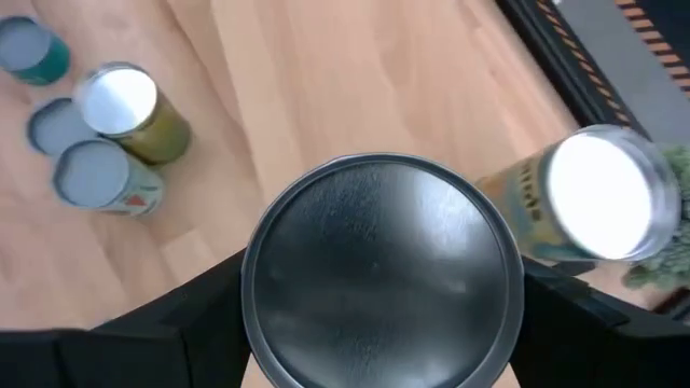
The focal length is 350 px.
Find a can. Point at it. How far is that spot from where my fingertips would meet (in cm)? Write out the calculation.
Where the fingertips would meet: pixel (376, 255), depth ≈ 10.9 cm
Can: pixel (384, 268), depth ≈ 8.1 cm
Ahead = object depth − fingertip depth = 8.1 − 10.9 = -2.8 cm
Right of the fingertips ≈ -0.1 cm
Down from the fingertips ≈ -0.2 cm
Total distance = √(ahead² + right² + down²) = √((-2.8)² + (-0.1)² + (-0.2)²) = 2.8 cm
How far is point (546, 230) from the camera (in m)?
0.17
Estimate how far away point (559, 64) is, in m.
0.45
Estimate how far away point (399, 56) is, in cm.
27.7
